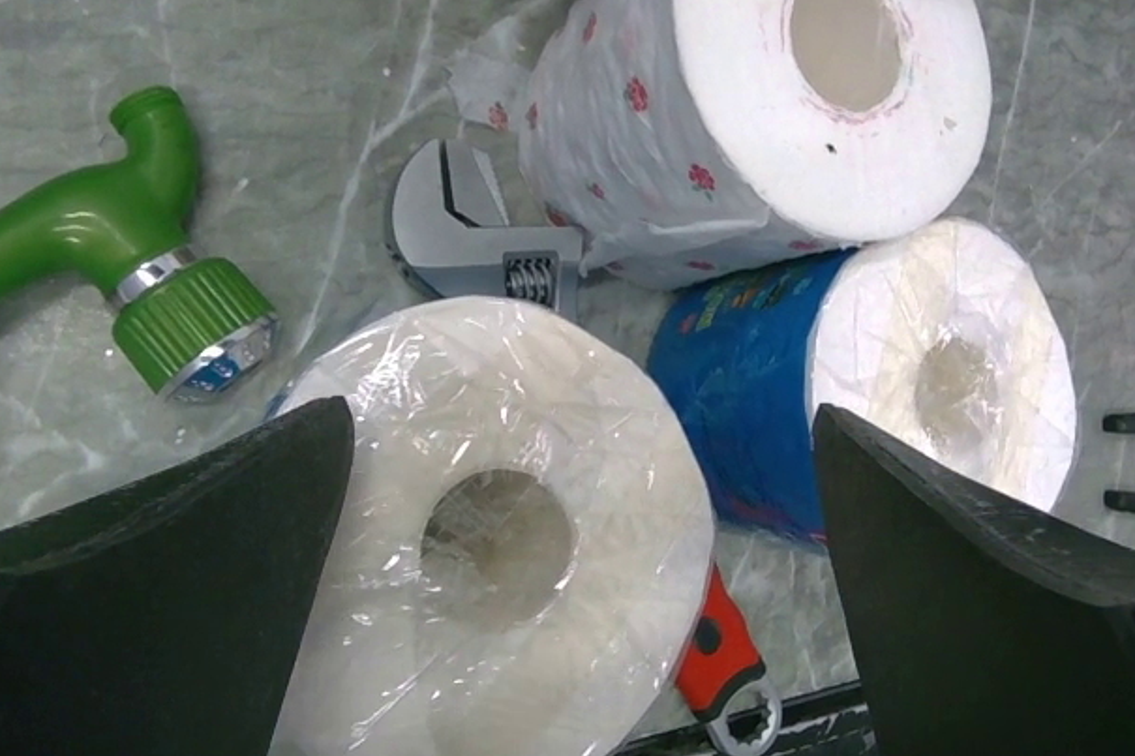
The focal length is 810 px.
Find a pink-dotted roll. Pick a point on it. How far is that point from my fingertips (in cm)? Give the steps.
Where the fingertips would meet: pixel (578, 419), depth ≈ 14.9 cm
Pink-dotted roll: pixel (758, 77), depth ≈ 20.5 cm
Ahead = object depth - fingertip depth = 20.5 - 14.9 = 5.6 cm
Right of the fingertips ≈ 4.3 cm
Down from the fingertips ≈ -8.0 cm
Straight-line distance = √(ahead² + right² + down²) = √(5.6² + 4.3² + (-8.0)²) = 10.7 cm
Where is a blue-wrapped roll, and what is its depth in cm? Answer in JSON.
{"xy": [927, 378], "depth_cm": 23.9}
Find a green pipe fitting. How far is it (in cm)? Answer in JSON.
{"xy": [102, 235], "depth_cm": 21.5}
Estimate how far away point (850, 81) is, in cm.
22.1
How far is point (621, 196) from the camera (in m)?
0.249
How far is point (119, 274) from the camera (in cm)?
21.7
